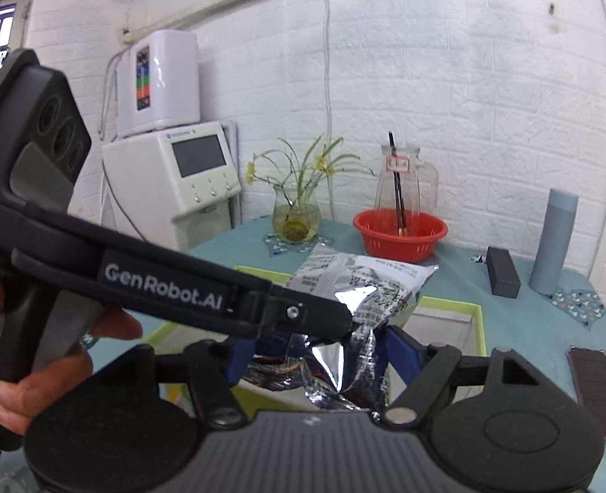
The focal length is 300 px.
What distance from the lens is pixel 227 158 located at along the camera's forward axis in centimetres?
81.7

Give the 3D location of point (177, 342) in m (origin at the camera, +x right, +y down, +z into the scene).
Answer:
(-0.121, 0.091, 0.259)

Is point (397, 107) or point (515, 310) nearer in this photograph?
point (515, 310)

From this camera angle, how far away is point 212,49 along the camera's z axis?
754mm

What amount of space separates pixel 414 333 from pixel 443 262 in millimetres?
293

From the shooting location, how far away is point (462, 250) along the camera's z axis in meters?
0.586

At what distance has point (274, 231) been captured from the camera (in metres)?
0.680

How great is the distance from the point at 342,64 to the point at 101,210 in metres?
0.969

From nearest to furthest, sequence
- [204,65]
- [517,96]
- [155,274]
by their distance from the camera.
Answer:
[155,274], [517,96], [204,65]

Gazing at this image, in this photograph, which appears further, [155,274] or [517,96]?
[517,96]

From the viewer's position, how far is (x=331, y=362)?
11.9 cm

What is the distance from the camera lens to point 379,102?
0.589 meters

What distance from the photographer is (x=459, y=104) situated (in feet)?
1.644

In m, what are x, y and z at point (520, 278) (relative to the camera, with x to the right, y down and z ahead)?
(0.416, 0.058, 0.457)

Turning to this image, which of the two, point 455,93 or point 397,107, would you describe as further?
point 397,107

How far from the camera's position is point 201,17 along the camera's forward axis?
2.324ft

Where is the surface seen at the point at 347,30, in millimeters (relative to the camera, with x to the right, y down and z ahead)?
(96, -501, 554)

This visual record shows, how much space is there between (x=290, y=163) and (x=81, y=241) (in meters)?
0.727

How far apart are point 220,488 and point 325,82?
2.430 feet

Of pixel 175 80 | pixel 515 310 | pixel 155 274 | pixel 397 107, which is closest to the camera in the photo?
pixel 155 274

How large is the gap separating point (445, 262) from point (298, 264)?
288 mm

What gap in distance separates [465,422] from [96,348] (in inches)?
18.01

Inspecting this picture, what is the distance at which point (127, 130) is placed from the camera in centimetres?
74.3
